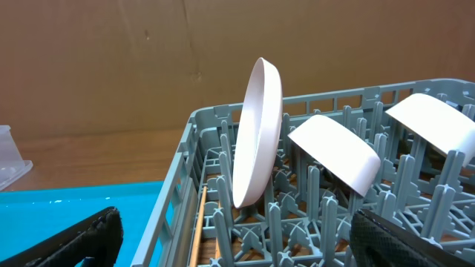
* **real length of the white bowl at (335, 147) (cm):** 9.9
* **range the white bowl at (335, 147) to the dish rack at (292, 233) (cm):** 10.8
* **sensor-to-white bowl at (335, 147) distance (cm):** 25.9
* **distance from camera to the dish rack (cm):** 26.9
